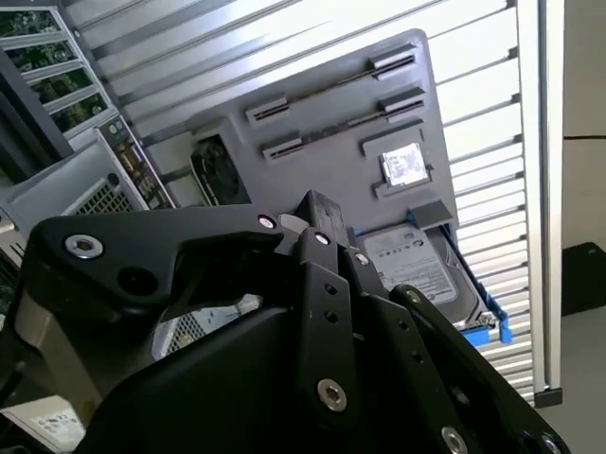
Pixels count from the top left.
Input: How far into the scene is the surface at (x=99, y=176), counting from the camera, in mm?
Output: Close to 275 mm.
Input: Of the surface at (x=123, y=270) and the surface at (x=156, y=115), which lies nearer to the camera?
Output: The surface at (x=123, y=270) sits closer.
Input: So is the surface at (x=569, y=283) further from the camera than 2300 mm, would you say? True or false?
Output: False.
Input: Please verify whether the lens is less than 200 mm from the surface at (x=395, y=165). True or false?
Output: False.
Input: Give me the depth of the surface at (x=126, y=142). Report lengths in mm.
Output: I'd estimate 320 mm.
